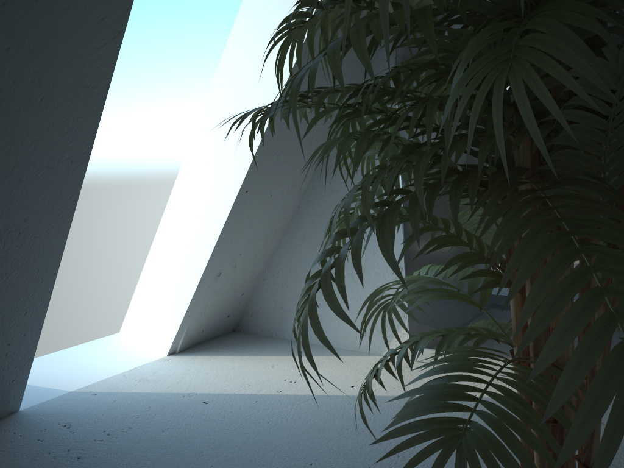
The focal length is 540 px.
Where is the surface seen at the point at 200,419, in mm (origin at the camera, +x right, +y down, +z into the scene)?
(-373, 618, 1801)

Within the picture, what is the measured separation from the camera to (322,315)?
248 centimetres

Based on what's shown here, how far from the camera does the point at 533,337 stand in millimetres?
447

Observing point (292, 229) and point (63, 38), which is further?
point (292, 229)

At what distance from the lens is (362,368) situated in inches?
85.2

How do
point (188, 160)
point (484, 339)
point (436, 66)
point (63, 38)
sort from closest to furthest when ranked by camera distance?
point (436, 66) → point (484, 339) → point (63, 38) → point (188, 160)

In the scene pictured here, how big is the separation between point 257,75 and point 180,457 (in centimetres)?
129

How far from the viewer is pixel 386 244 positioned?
2.02 feet

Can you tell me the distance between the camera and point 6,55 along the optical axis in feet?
3.83

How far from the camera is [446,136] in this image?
0.59 meters

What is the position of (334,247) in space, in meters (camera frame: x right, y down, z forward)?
(0.03, 0.02, 0.66)

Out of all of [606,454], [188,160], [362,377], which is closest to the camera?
[606,454]

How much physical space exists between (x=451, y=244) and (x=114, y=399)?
169 cm

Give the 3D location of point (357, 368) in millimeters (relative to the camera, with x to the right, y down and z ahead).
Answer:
(183, 541, 2174)

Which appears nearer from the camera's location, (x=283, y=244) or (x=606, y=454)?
(x=606, y=454)

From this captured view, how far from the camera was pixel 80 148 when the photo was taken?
145 centimetres

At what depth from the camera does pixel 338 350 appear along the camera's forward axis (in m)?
2.42

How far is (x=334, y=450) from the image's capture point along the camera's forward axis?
1.54m

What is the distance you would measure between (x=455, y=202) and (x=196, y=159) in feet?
5.68

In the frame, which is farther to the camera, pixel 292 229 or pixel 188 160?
pixel 292 229

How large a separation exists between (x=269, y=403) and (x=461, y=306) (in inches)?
31.8

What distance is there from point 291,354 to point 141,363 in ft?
2.20

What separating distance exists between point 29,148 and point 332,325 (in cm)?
150
